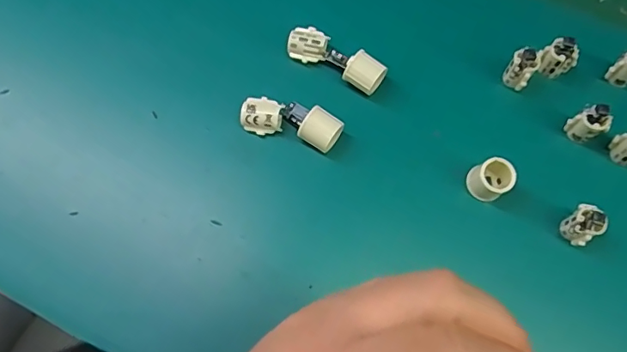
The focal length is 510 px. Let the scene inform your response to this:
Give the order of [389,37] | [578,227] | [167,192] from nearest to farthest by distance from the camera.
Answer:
1. [578,227]
2. [167,192]
3. [389,37]

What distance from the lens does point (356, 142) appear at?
0.29 meters

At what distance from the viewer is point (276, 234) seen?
0.916 ft

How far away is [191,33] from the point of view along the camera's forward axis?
319 millimetres

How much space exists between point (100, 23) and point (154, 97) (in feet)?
0.21

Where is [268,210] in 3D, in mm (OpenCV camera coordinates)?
(-25, 19, 282)

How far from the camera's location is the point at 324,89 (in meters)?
0.30

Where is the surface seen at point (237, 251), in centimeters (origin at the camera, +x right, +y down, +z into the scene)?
(-4.1, 4.0, 27.4)

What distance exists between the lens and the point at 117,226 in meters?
0.28

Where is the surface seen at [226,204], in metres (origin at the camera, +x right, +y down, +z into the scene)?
(-0.048, 0.016, 0.279)

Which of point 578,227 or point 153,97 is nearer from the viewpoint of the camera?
point 578,227

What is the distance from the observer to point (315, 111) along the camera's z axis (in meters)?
0.28

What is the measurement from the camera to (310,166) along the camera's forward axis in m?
0.29

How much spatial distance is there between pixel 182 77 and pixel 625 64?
0.26m

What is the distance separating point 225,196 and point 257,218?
0.071 ft

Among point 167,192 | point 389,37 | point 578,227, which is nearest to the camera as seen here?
point 578,227

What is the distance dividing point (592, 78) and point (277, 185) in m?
0.20

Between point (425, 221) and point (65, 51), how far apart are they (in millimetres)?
245

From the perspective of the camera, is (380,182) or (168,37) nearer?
(380,182)

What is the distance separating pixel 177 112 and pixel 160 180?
0.04 meters

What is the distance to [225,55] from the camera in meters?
0.31

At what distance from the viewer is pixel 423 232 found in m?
0.28

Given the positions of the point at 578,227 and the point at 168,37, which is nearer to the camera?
the point at 578,227
